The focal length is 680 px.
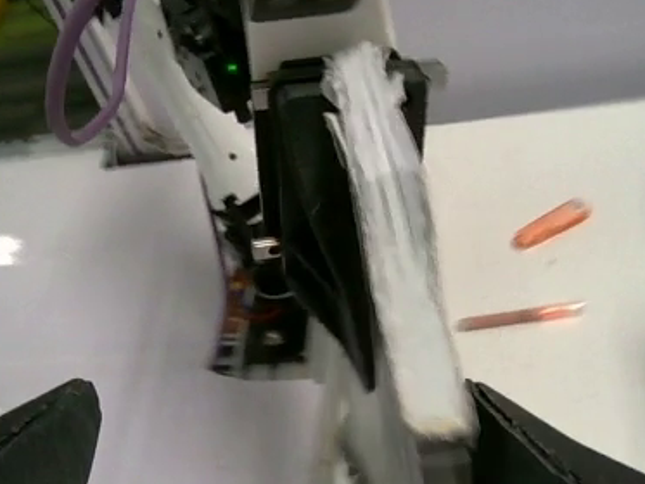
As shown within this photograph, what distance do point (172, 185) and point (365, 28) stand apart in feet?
2.288

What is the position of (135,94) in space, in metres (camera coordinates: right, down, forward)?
(-0.256, -0.201, 0.948)

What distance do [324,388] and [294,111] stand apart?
0.436 m

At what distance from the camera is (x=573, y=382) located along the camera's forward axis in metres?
0.605

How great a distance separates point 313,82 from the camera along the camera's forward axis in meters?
0.269

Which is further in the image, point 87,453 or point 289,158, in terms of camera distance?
point 289,158

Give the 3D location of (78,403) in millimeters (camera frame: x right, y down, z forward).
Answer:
(-49, 33, 133)

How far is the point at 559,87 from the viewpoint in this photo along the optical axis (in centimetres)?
89.6

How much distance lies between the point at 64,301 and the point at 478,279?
1.623ft

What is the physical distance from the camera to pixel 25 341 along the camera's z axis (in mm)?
793

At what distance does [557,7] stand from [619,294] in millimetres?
361

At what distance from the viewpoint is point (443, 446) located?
13.5 centimetres

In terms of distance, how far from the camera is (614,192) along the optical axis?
0.758 meters

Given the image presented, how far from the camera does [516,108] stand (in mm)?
921

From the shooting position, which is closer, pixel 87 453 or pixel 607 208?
pixel 87 453

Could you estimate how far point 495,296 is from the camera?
2.271ft

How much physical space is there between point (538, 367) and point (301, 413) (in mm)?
227

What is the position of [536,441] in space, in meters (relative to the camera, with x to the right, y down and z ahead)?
(0.034, 0.032, 0.105)

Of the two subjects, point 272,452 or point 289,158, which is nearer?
point 289,158

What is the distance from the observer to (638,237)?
0.707 metres

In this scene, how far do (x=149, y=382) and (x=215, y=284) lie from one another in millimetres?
142

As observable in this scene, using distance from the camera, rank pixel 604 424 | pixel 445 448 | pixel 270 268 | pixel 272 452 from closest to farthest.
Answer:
pixel 445 448 < pixel 604 424 < pixel 272 452 < pixel 270 268

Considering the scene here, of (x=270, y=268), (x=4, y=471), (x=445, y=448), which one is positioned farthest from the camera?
(x=270, y=268)
